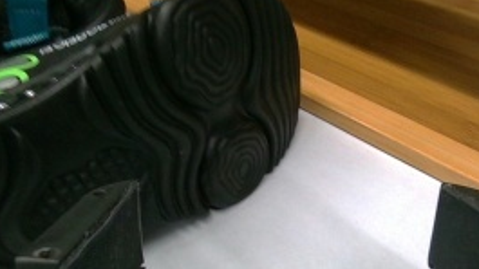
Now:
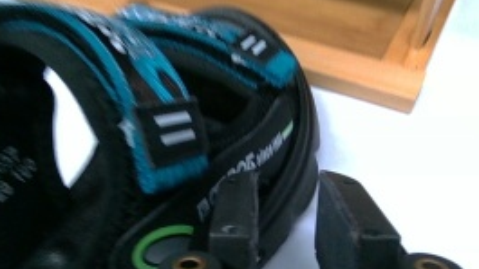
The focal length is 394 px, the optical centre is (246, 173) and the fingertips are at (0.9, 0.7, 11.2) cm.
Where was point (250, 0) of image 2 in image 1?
[367, 73]
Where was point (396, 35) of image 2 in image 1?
out of view
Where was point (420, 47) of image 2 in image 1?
out of view
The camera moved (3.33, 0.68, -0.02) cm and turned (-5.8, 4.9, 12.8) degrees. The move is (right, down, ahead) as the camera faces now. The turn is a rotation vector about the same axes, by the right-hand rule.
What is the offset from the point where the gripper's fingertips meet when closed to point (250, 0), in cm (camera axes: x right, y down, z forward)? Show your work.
In image 1: (367, 73)
Lens distortion: small
Corrected for the turn = (367, 73) rotated by (5.8, -4.9, -12.8) degrees = (305, 11)
Shift in x = 305 - 250 = 55 px
Pixels from centre = 305 - 246 = 59 px
Depth = (focal length · move right - pixels from centre · move ahead) / shift = (394 · 3.33 - 59 · (-0.02)) / 55 = (1312.02 - (-1.18)) / 55 = 1313.2 / 55 = 23.9 cm
Right of the camera = (x - centre x) · depth / focal length = (250 - 246) · 23.9 / 394 = 0.2 cm
Down from the camera = (y - centre y) · depth / focal length = (0 - 173) · 23.9 / 394 = -10.5 cm
Offset = (right, down, depth) - fingertips = (0.2, -10.5, 23.9) - (0.9, 0.7, 11.2) = (-0.7, -11.2, 12.7) cm
If I closed now, would that point be between the fingertips? no
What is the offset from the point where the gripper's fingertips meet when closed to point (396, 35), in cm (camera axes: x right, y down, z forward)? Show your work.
In image 1: out of view, so can't triangulate
Depth ≈ 19.8 cm
Right of the camera = (x - centre x) · depth / focal length = (396 - 246) · 19.8 / 394 = 7.5 cm
Down from the camera = (y - centre y) · depth / focal length = (35 - 173) · 19.8 / 394 = -6.9 cm
Offset = (right, down, depth) - fingertips = (7.5, -6.9, 19.8) - (0.9, 0.7, 11.2) = (6.6, -7.6, 8.6) cm
If I closed now, would that point be between the fingertips? no
